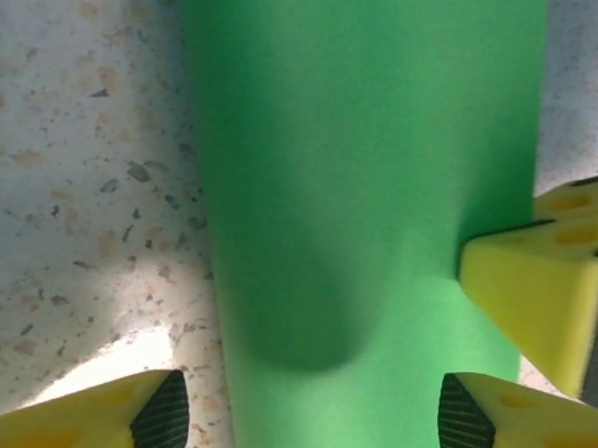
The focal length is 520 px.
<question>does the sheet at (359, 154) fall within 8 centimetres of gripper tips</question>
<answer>yes</answer>
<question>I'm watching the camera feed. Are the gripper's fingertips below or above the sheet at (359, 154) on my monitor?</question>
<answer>below</answer>
